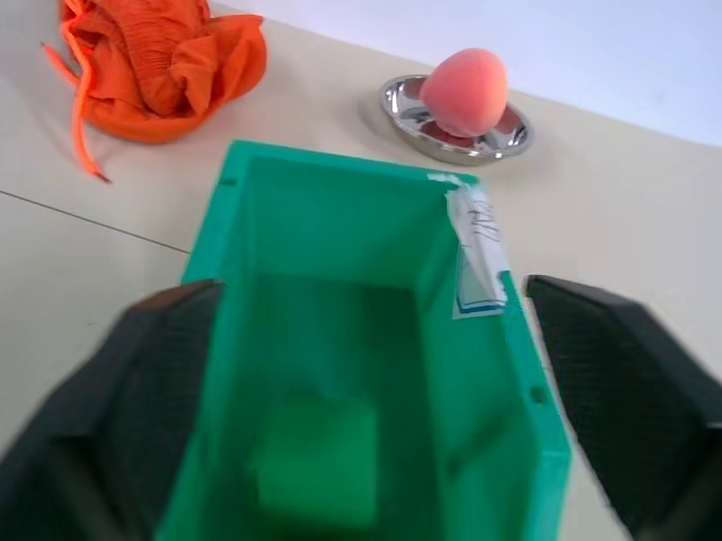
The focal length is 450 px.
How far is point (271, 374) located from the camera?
0.226 meters

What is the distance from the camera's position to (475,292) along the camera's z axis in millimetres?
192

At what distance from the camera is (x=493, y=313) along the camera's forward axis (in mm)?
178

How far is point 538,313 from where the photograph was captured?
0.098 m

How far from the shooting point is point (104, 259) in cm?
26.5

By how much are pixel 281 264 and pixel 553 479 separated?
0.178 meters

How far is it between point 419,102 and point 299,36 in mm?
199

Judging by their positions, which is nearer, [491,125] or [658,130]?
[491,125]

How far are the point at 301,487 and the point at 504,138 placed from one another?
39.1 centimetres

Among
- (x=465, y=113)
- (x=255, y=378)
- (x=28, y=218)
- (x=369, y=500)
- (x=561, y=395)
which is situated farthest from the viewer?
(x=465, y=113)

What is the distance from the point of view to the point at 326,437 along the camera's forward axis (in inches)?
7.03

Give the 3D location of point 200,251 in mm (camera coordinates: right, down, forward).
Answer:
(-60, -6, 171)

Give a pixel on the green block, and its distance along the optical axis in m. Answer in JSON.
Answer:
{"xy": [315, 459], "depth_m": 0.172}

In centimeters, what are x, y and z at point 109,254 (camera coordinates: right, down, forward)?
(-14.9, -0.8, 27.0)

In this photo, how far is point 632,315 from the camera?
0.073 m

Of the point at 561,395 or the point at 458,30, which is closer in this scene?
the point at 561,395

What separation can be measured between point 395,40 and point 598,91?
0.867 feet

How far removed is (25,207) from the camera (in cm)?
28.5
